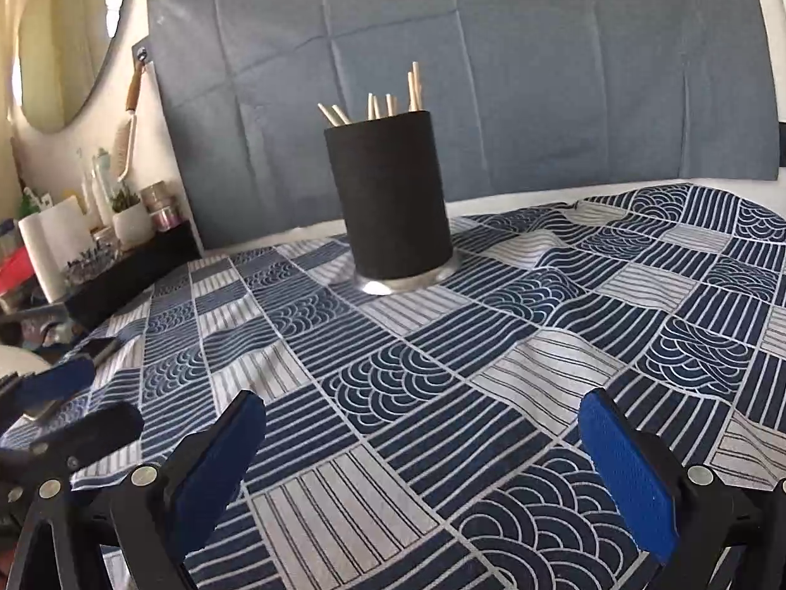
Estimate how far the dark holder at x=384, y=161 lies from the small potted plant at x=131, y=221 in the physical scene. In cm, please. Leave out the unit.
57.1
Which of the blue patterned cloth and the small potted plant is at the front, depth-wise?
blue patterned cloth
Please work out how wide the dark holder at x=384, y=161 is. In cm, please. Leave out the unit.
9.9
